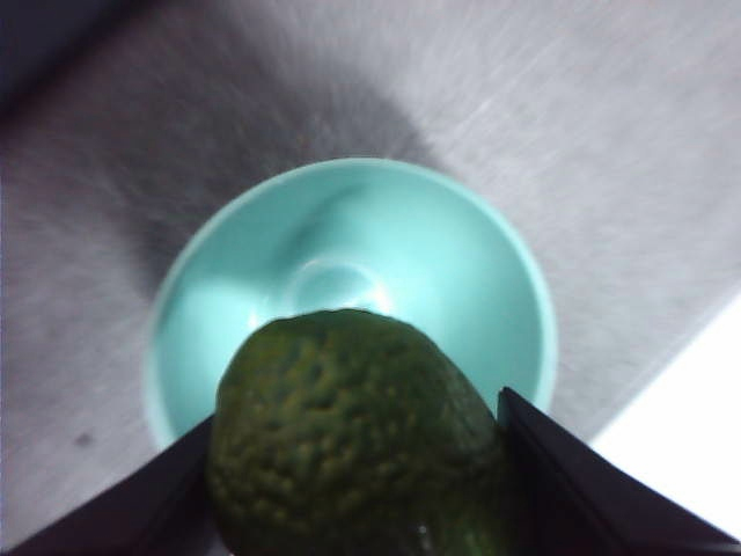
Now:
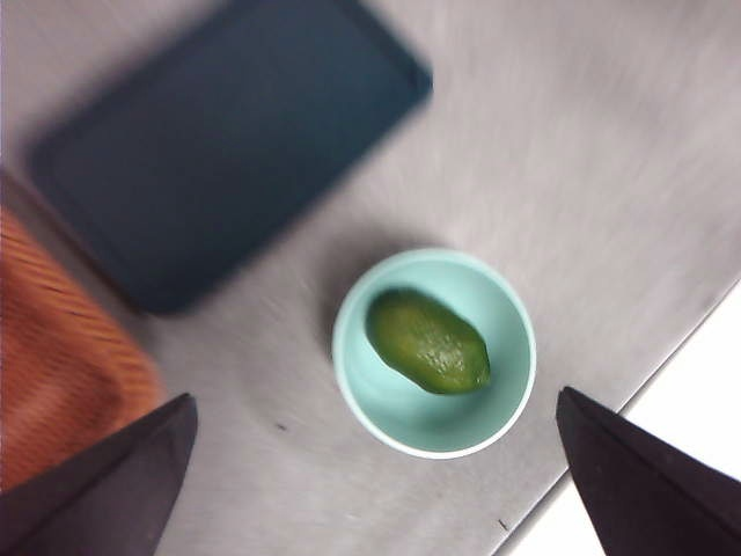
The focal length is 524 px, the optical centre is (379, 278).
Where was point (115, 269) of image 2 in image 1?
out of view
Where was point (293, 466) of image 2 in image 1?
hidden
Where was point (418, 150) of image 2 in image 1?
out of view
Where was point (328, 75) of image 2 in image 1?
out of view
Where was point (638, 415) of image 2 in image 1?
[654, 391]
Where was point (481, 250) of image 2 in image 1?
[454, 126]
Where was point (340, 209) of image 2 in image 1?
[181, 22]
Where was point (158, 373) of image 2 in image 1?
out of view
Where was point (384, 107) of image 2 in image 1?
out of view
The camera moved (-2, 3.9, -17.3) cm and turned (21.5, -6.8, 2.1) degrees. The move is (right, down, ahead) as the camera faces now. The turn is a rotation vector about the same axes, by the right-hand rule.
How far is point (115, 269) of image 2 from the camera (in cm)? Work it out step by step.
In image 1: out of view, so can't triangulate
Depth by eye ≈ 36.0 cm
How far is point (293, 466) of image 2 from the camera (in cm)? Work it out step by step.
In image 1: hidden, so can't triangulate
Depth by eye ≈ 34.8 cm
